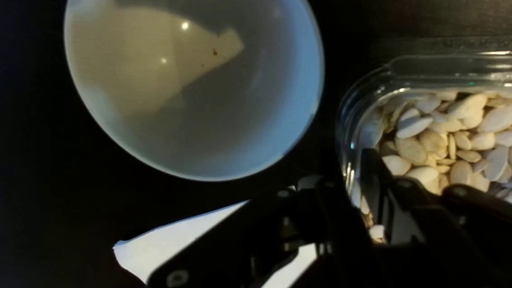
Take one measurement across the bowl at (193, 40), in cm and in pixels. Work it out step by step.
True span ~ 11.8 cm
Edge pixels: (71, 73), (322, 73)
Span in pixels = 322 - 71 = 251 px
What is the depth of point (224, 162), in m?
0.180
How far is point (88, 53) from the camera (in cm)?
15.9
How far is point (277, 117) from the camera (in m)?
0.175
